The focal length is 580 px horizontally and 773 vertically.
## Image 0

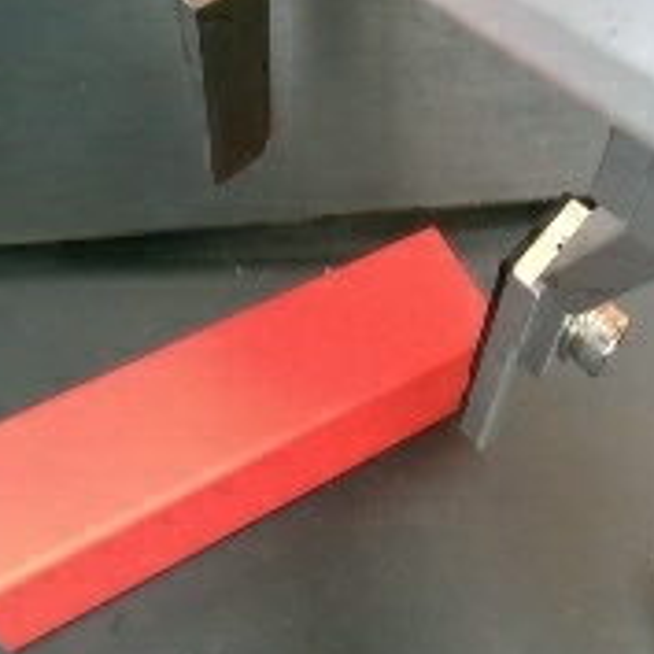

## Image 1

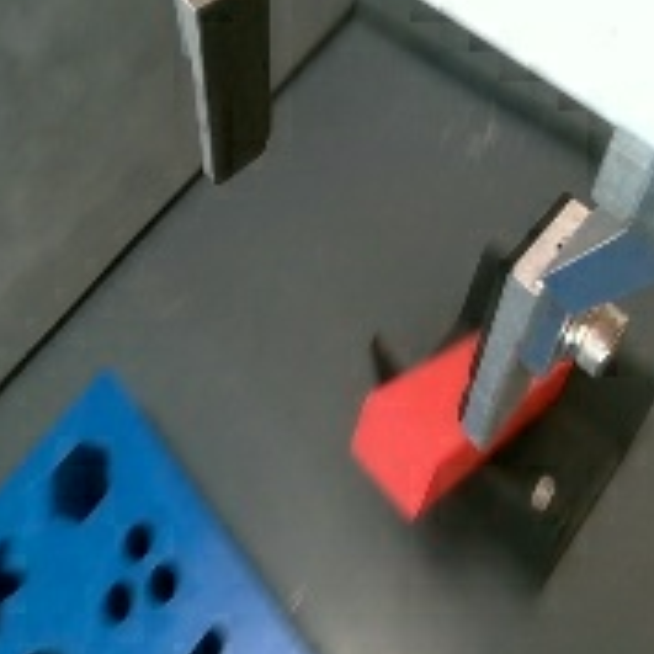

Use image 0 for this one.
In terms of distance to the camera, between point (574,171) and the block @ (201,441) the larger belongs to point (574,171).
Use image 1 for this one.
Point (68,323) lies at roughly 47.4cm from the camera.
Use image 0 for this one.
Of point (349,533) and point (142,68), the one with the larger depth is point (142,68).
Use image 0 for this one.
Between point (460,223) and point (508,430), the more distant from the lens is point (460,223).
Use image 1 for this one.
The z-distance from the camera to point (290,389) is 40.5cm.
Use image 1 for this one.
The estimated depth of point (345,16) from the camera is 56.3cm.
